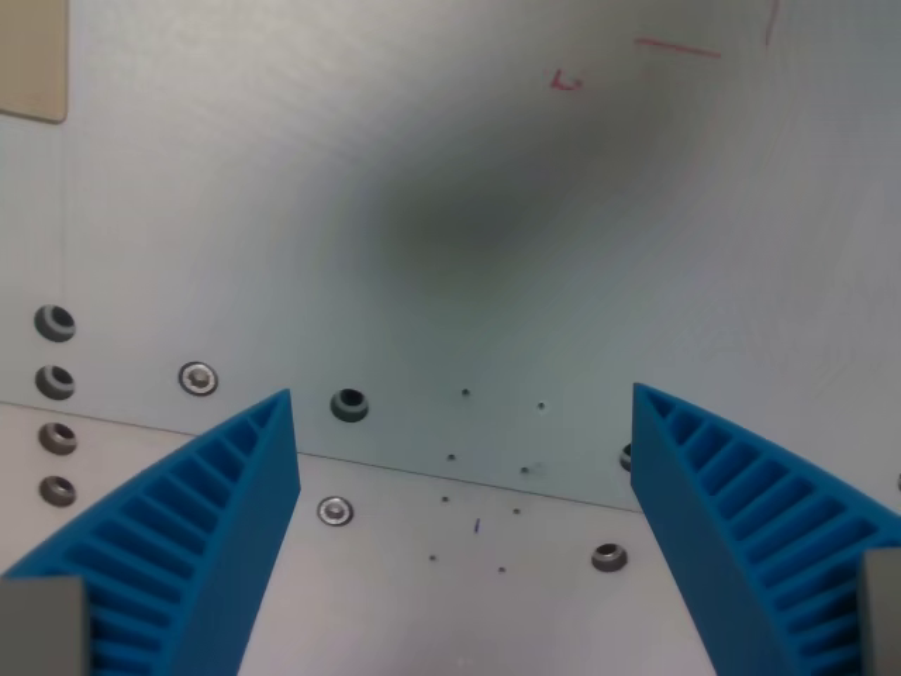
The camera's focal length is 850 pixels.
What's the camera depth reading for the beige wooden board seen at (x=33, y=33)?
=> Around 33.3 cm
